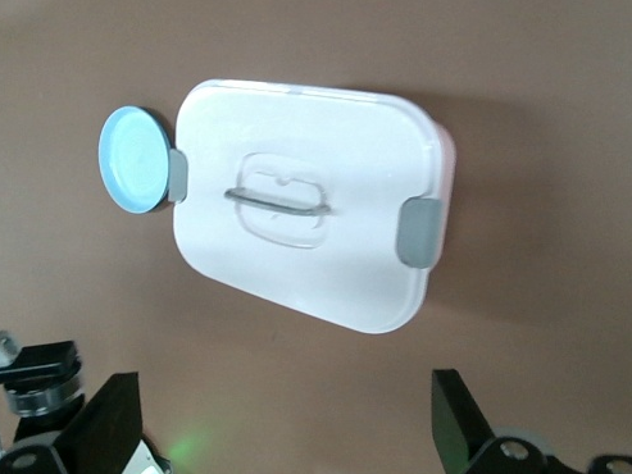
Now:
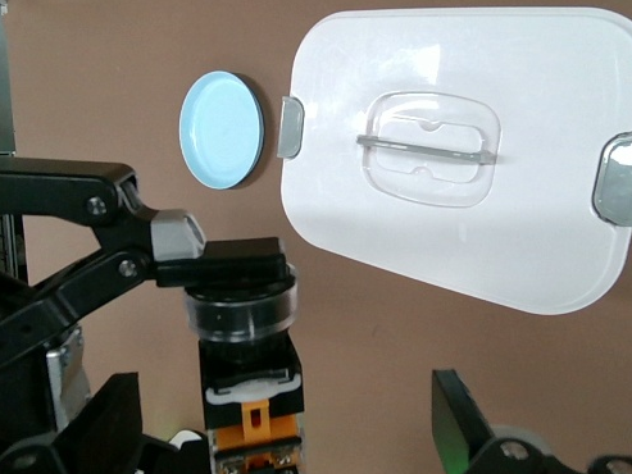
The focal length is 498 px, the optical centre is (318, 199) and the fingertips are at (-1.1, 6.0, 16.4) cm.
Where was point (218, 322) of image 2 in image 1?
[26, 405]
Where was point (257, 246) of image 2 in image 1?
[53, 351]
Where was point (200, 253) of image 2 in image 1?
[12, 361]
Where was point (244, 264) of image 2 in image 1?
[39, 367]
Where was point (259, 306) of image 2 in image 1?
[54, 391]
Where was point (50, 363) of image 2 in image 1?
out of view
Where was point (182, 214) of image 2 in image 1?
[0, 336]
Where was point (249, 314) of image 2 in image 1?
[47, 397]
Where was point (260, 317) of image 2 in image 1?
[56, 396]
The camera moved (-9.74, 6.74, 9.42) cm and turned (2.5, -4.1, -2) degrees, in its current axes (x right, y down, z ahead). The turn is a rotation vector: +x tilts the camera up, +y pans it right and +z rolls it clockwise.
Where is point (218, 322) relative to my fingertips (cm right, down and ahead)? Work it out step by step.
Same point in image 1: (26, 405)
Lens distortion: small
With the camera's turn undone = (26, 405) rotated by (-2.5, 4.1, 2) degrees = (60, 413)
Disparity in x = 60 − 218 = -158 px
Pixels from centre = 60 − 318 = -258 px
Depth = (focal length × move right − pixels from centre × move ahead) / disparity = (498 × (-9.74) − (-258) × 9.42) / (-158) = (-4850.52 − (-2430.36)) / (-158) = -2420.16 / (-158) = 15.3 cm
Right of the camera = (x − centre x) × depth / focal length = (218 − 318) × 15.3 / 498 = -3.1 cm
Down from the camera = (y − centre y) × depth / focal length = (322 − 199) × 15.3 / 498 = 3.8 cm
Offset = (right, down, depth) − fingertips = (-3.1, 3.8, 15.3) − (-1.1, 6.0, 16.4) = (-2.0, -2.2, -1.1) cm
Between the fingers? no
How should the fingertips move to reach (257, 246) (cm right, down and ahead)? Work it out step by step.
Same point in image 1: (53, 351)
Lens distortion: small
With the camera's turn undone = (53, 351) rotated by (-2.5, 4.1, 2) degrees = (89, 361)
Disparity in x = 89 − 257 = -168 px
Pixels from centre = 89 − 318 = -229 px
Depth = (focal length × move right − pixels from centre × move ahead) / disparity = (498 × (-9.74) − (-229) × 9.42) / (-168) = (-4850.52 − (-2157.18)) / (-168) = -2693.34 / (-168) = 16.0 cm
Right of the camera = (x − centre x) × depth / focal length = (257 − 318) × 16.0 / 498 = -2.0 cm
Down from the camera = (y − centre y) × depth / focal length = (246 − 199) × 16.0 / 498 = 1.5 cm
Offset = (right, down, depth) − fingertips = (-2.0, 1.5, 16.0) − (-1.1, 6.0, 16.4) = (-0.9, -4.5, -0.4) cm
Between the fingers? no
